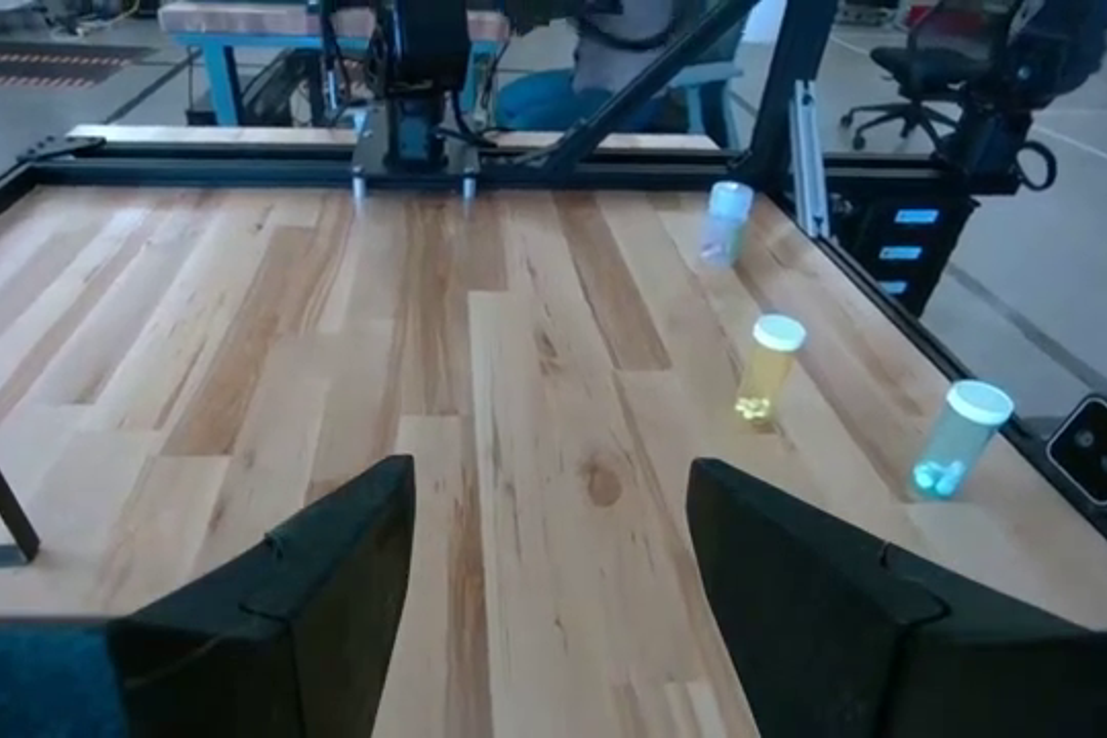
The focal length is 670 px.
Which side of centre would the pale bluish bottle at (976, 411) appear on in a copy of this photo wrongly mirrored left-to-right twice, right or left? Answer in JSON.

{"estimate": "right"}

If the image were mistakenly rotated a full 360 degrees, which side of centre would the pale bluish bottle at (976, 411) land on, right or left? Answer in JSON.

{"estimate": "right"}

